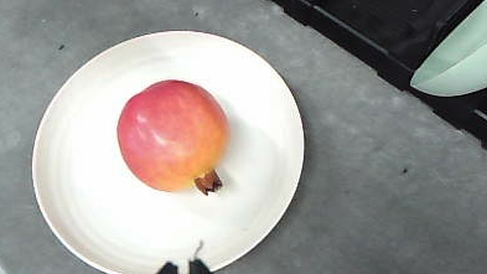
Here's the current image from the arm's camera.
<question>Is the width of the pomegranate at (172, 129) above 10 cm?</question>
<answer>no</answer>
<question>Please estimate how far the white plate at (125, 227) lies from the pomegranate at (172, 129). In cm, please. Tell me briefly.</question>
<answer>Best guess: 8.7 cm.</answer>
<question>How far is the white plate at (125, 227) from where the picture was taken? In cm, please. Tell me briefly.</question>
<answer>That's 40.9 cm.</answer>
